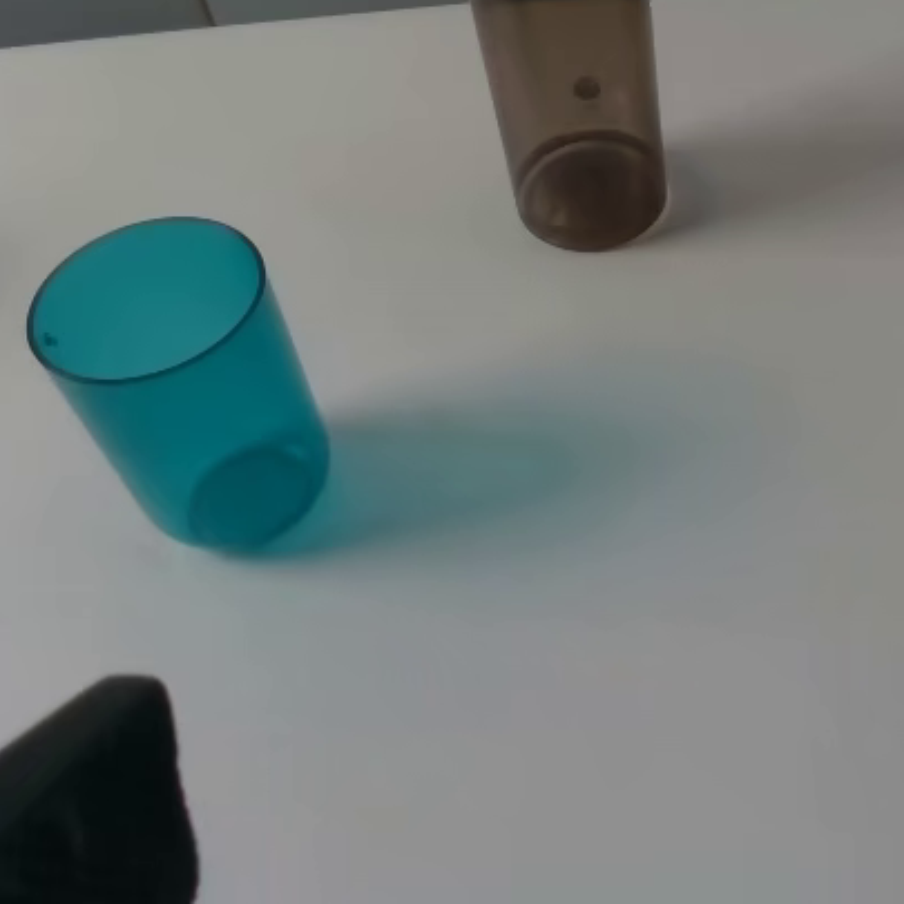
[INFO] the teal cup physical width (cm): 6.2
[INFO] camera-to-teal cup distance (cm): 36.8
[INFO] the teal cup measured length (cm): 10.6
